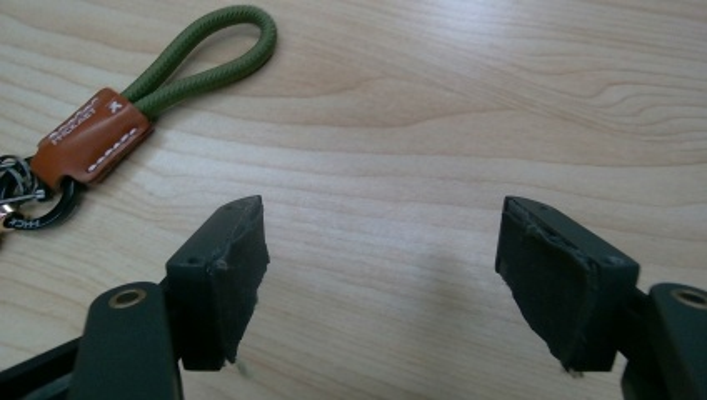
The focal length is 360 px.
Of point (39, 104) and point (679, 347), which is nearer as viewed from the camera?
point (679, 347)

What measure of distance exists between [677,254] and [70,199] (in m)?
0.217

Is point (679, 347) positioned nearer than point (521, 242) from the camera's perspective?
Yes

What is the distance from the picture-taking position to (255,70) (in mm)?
151

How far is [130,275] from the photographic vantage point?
122 mm

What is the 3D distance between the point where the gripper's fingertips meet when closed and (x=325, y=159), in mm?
39

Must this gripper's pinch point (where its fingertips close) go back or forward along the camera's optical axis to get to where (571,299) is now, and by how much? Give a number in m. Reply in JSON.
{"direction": "back", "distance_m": 0.043}

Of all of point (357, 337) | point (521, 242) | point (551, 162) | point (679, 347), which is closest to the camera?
point (679, 347)

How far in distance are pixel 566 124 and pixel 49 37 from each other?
0.221 meters

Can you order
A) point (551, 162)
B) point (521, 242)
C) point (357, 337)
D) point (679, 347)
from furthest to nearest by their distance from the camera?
point (551, 162) → point (357, 337) → point (521, 242) → point (679, 347)

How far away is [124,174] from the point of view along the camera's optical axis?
0.442 feet

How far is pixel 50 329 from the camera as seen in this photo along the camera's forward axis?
0.116 meters

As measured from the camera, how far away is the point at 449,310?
0.121m

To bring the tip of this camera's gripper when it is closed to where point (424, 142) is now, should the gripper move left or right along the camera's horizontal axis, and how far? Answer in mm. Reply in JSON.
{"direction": "right", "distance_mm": 19}

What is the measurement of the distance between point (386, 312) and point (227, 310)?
63 millimetres

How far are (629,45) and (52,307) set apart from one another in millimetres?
250

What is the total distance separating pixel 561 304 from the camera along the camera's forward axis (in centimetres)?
7.3

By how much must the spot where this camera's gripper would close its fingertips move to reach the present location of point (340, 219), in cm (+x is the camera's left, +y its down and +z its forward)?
(1.3, 0.1, 1.9)

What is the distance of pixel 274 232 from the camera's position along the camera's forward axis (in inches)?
5.07

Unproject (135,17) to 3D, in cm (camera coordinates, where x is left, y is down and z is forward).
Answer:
(9.6, -8.1, 15.9)

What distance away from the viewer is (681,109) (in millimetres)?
150

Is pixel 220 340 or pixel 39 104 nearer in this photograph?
pixel 220 340

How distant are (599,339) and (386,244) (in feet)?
0.231

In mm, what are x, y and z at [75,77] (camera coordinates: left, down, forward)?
(114, -50, 149)

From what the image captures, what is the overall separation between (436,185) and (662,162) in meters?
0.092

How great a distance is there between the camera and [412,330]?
0.390 feet

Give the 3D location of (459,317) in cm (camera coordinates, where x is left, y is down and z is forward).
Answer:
(-3.6, 3.9, 12.1)
